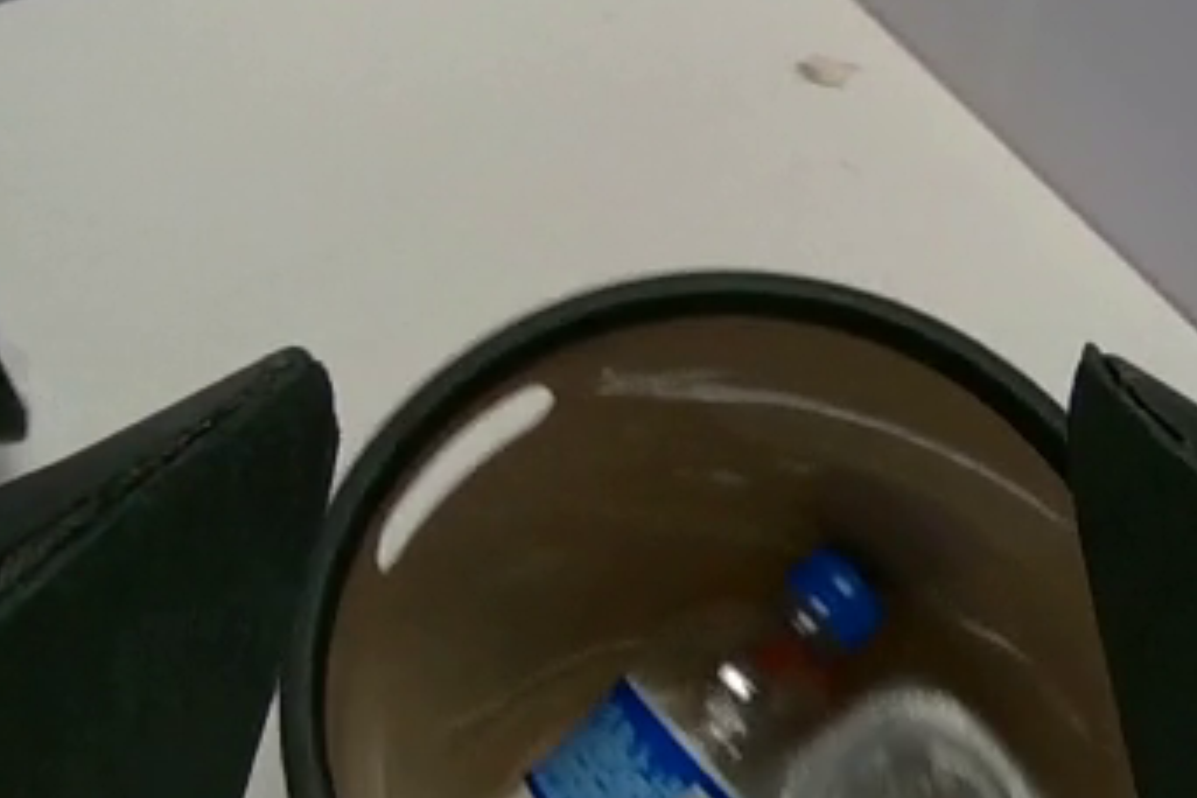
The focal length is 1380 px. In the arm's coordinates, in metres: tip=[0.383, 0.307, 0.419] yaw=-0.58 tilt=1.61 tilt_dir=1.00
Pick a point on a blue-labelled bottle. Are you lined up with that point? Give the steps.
Blue-labelled bottle: pixel (652, 792)
Spot straight below the gripper: below the picture
Error right in the picture ≈ 0.005 m
Error up in the picture ≈ 0.047 m
Picture right, in the arm's axes = (cos(yaw), sin(yaw)) = (cos(-0.58), sin(-0.58)) = (0.836, -0.548)
Picture up, in the arm's axes = (-sin(yaw), cos(yaw)) = (0.548, 0.836)
Move = error right · picture right + error up · picture up = 0.005 · (0.836, -0.548) + 0.047 · (0.548, 0.836) = (0.030, 0.037) m
New position = tip + move = (0.383, 0.307) + (0.030, 0.037) = (0.413, 0.344) m
Length of the move = √(0.030² + 0.037²) = 0.048 m
Lined up (within 0.02 m)? 0.048 ≥ 0.02, so no
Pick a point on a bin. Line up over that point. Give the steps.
Bin: pixel (687, 306)
Spot straight below the gripper: below the picture
Error right in the picture ≈ 0.004 m
Error up in the picture ≈ 0.131 m
Picture right, in the arm's axes = (cos(yaw), sin(yaw)) = (cos(-0.58), sin(-0.58)) = (0.836, -0.548)
Picture up, in the arm's axes = (-sin(yaw), cos(yaw)) = (0.548, 0.836)
Move = error right · picture right + error up · picture up = 0.004 · (0.836, -0.548) + 0.131 · (0.548, 0.836) = (0.075, 0.107) m
New position = tip + move = (0.383, 0.307) + (0.075, 0.107) = (0.458, 0.414) m
Length of the move = √(0.075² + 0.107²) = 0.131 m
Lined up before the move (within 0.02 m)? 0.131 ≥ 0.02, so no
